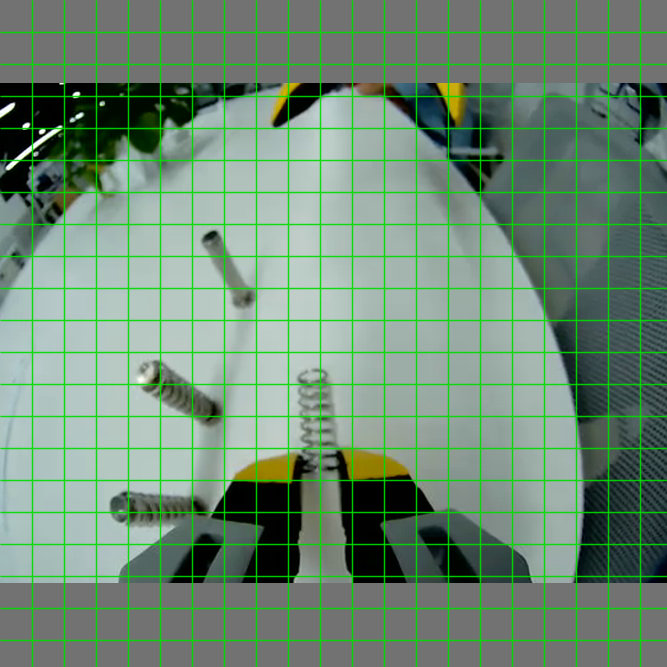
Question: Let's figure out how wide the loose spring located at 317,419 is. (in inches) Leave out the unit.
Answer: 0.7

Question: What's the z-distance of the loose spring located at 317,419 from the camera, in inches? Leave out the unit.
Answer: 5.1

